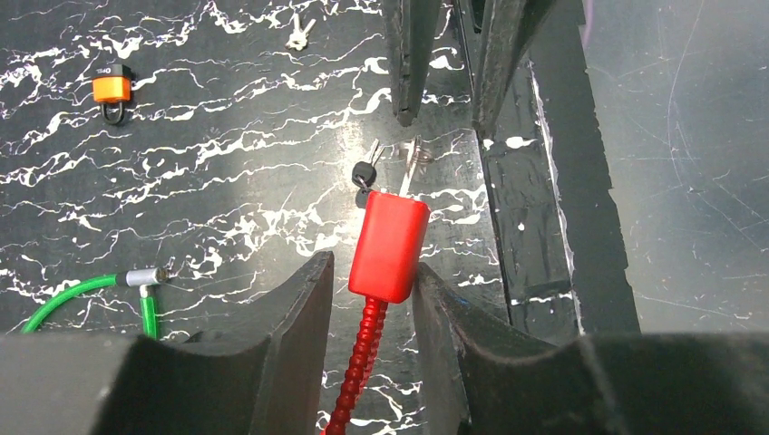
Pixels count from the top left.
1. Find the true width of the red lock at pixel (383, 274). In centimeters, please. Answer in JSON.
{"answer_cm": 1.8}
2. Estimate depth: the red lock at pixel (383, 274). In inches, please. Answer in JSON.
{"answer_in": 4.4}
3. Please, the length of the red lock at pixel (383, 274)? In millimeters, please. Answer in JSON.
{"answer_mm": 29}
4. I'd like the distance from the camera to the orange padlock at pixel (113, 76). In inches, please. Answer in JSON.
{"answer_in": 18.8}
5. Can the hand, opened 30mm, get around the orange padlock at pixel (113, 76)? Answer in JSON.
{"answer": false}
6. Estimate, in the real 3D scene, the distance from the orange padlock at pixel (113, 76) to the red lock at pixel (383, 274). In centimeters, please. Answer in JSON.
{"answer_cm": 52.7}
